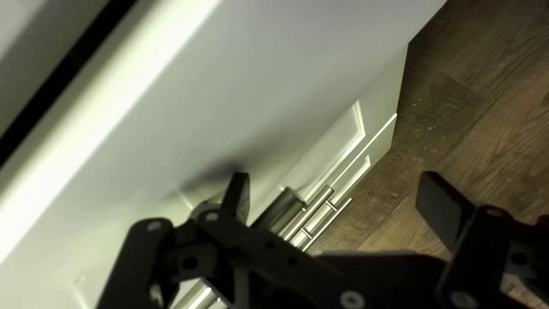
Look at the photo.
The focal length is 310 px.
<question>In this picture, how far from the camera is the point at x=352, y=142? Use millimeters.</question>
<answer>448 mm.</answer>
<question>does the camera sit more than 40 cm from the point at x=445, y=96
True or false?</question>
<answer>True.</answer>
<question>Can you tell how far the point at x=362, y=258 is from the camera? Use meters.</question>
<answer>0.095 m.</answer>
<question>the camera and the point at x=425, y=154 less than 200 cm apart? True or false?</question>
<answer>True.</answer>
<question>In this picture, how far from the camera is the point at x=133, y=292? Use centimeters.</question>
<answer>8.0 cm.</answer>
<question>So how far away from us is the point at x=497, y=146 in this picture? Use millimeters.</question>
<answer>818 mm.</answer>
